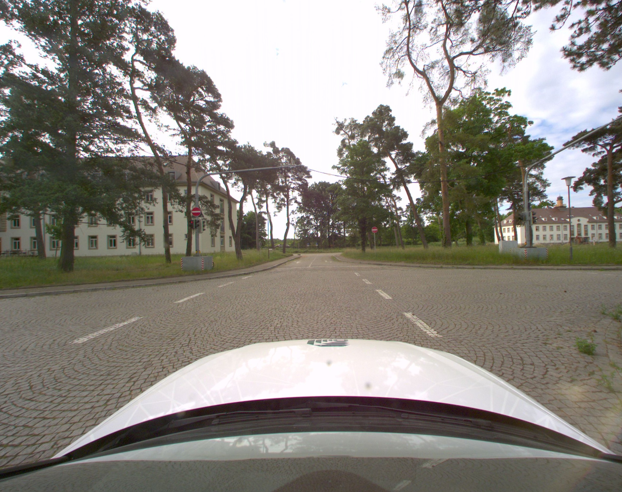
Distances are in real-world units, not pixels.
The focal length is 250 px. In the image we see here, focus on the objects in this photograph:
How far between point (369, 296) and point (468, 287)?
381 cm

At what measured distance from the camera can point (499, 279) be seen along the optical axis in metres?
9.73

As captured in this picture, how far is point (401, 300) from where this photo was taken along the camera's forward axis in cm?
659

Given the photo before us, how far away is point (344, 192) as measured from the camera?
30138 mm

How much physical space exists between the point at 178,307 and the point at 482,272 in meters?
13.5

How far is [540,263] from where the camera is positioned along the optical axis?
590 inches

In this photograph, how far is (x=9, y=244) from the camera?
41916mm

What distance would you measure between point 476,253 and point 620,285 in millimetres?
9976

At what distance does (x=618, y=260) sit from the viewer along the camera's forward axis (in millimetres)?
13738

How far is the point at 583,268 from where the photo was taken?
13036 millimetres

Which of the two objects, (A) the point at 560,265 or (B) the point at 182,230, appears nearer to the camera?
(A) the point at 560,265

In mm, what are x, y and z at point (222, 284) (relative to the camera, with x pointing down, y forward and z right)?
(1629, 10833, -3703)

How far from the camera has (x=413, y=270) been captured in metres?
14.7

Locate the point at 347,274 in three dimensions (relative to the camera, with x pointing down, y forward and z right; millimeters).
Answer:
(1512, 13354, 2016)

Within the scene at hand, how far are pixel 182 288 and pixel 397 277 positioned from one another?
30.7 ft

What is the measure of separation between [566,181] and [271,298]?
19.3 metres

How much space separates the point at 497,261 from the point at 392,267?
700cm

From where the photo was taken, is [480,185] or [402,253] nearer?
[402,253]

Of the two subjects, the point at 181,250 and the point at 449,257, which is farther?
the point at 181,250

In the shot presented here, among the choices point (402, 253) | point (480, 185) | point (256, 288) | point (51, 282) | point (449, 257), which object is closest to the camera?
point (256, 288)

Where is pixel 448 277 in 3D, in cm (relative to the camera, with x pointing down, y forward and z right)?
(139, 1085, 616)

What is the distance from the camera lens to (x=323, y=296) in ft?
24.8

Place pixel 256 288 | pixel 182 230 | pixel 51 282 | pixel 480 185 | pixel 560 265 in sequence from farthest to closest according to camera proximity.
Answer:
1. pixel 182 230
2. pixel 480 185
3. pixel 560 265
4. pixel 51 282
5. pixel 256 288
